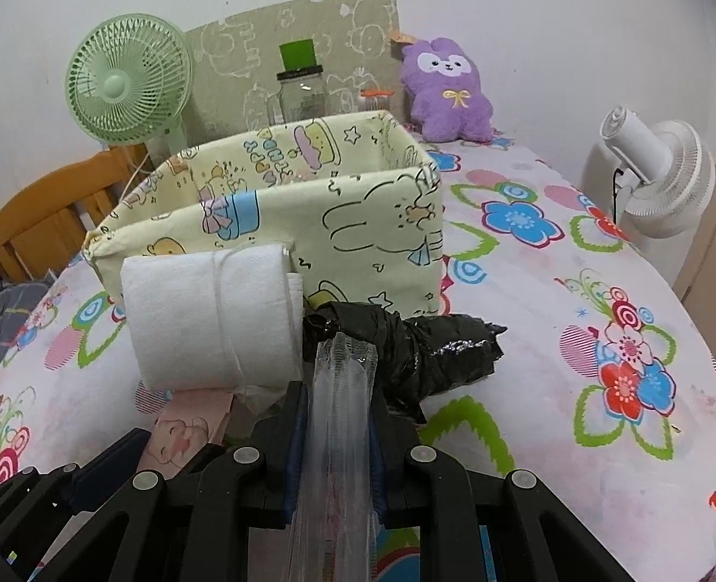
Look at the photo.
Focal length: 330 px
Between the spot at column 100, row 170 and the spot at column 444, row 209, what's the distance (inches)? 28.7 inches.
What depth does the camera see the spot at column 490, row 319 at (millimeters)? 194 millimeters.
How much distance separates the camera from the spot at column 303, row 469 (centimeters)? 8.6 centimeters.
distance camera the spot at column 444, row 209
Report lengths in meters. 0.300 meters.
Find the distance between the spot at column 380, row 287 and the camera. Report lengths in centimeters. 17.3 centimeters.
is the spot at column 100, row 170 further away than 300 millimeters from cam Yep.
